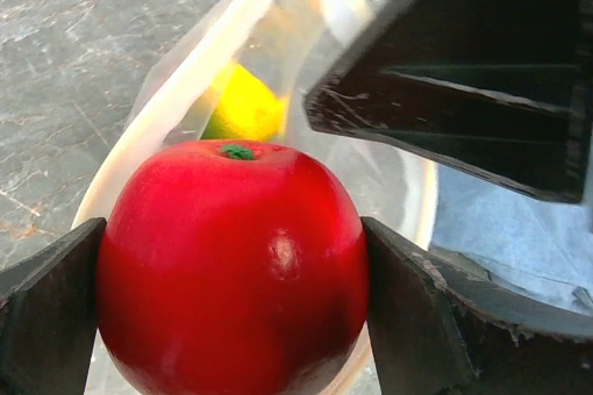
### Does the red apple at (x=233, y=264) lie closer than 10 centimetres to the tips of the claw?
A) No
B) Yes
B

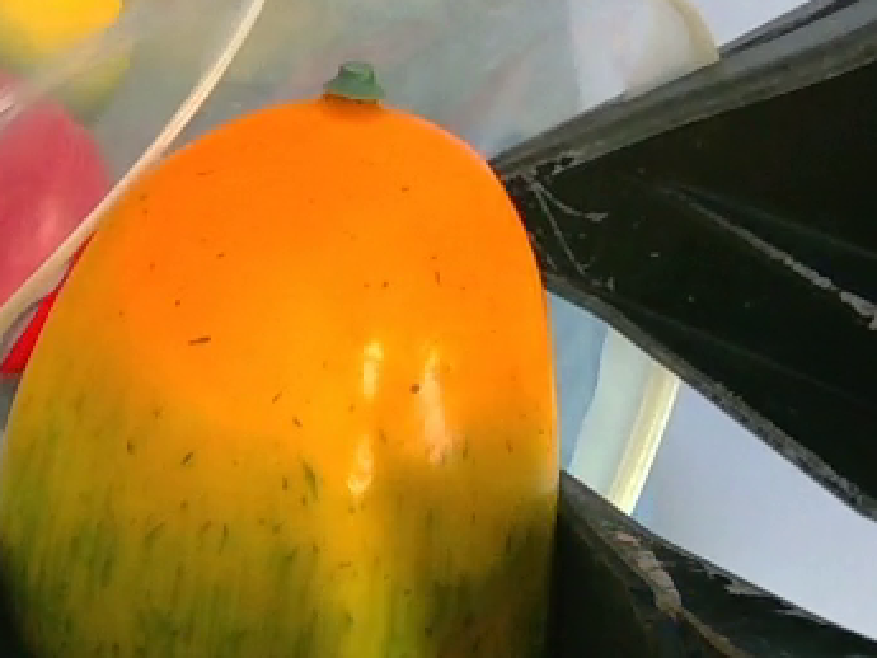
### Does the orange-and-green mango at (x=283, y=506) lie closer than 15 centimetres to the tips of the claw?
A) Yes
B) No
A

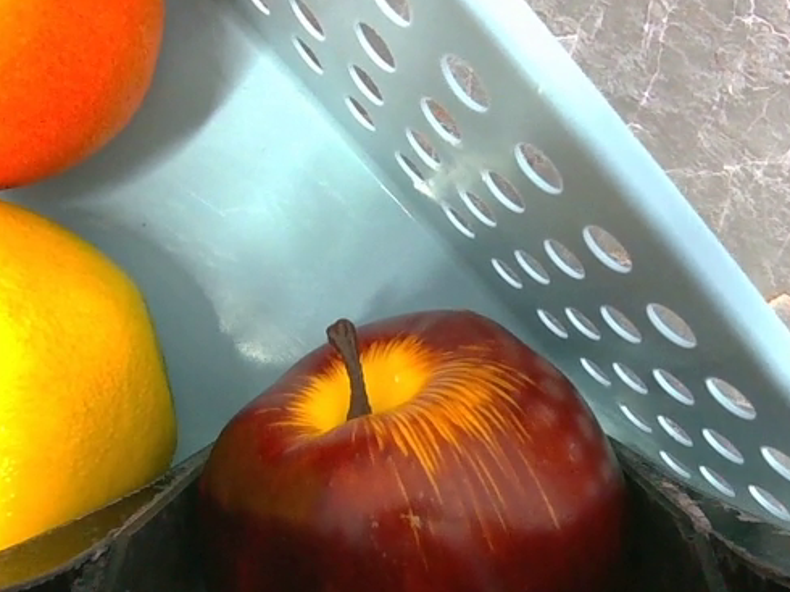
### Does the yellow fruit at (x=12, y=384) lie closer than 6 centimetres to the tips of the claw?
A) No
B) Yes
A

